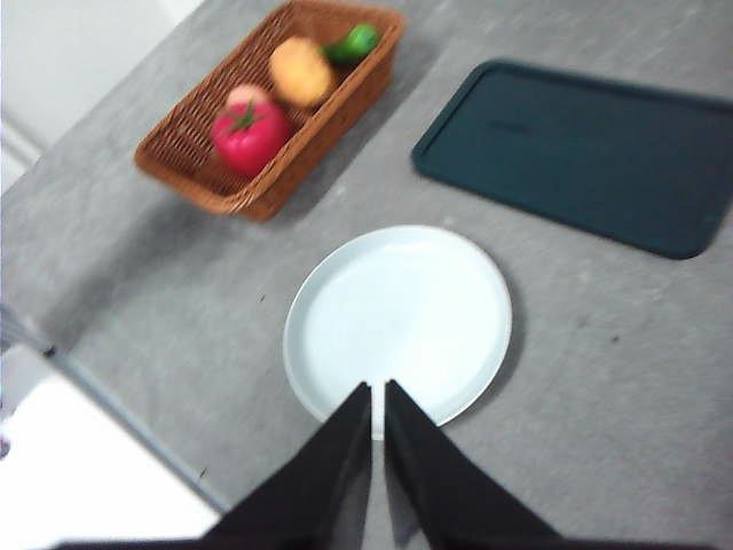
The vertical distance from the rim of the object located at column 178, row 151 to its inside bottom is 0.053 m.
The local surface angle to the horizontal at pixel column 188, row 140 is 77 degrees.
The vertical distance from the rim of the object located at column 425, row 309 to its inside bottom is 0.013 m.
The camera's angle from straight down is 37 degrees.
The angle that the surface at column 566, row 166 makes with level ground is 1 degree.
